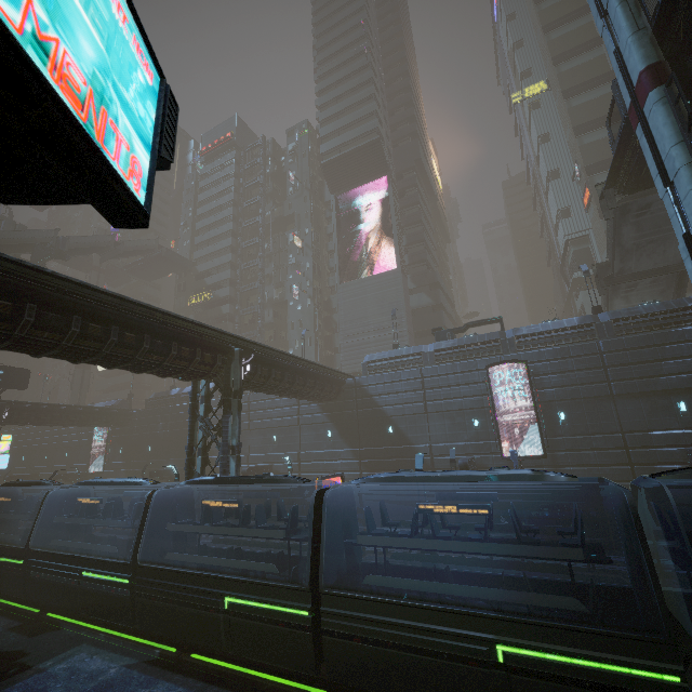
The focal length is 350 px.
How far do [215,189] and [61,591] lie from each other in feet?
204

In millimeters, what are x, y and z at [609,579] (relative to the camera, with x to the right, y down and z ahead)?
(11390, 10081, 14969)

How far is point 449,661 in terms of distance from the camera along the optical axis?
27.0 ft

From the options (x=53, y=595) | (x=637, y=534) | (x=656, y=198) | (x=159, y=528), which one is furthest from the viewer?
(x=656, y=198)

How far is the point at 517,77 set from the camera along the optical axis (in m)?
54.9

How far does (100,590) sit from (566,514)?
2338 centimetres

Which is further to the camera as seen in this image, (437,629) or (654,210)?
(654,210)

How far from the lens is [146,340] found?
579 inches

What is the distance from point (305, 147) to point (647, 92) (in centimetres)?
5476

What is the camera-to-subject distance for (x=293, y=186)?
190 ft

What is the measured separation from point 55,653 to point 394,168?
56444 mm

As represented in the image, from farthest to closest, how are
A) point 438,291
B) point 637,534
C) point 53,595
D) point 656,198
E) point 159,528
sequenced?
point 438,291 → point 656,198 → point 53,595 → point 159,528 → point 637,534

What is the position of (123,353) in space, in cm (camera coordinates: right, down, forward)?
(-914, 29, 1423)

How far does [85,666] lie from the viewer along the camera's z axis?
41.8ft

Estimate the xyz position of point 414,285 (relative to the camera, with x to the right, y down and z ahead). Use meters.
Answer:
(9.00, -7.87, 45.38)

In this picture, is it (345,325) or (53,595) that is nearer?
(53,595)

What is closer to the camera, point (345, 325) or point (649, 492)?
point (649, 492)

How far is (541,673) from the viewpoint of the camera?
744 centimetres

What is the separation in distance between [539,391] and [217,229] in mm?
55370

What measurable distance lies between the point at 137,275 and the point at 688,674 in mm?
74346

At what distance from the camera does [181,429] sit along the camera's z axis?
38938 millimetres

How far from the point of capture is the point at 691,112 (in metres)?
11.4

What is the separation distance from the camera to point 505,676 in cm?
775
